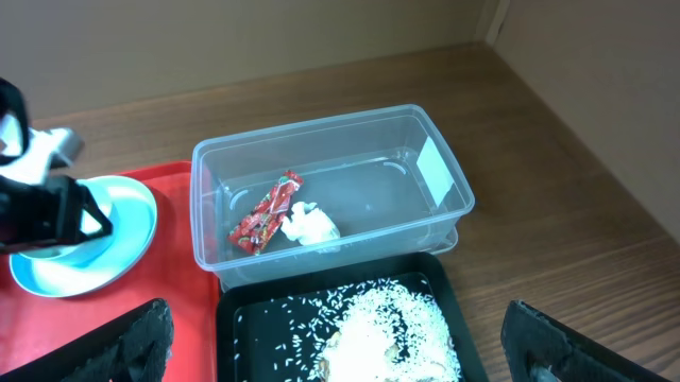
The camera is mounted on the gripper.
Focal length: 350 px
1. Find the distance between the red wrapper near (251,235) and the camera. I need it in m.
approx. 0.457 metres
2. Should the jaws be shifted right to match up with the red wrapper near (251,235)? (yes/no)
no
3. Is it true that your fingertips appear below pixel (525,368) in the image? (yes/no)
no
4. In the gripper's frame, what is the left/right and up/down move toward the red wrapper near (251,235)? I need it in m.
left 0.116 metres, down 0.173 metres
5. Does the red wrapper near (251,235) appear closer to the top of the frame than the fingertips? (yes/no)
yes
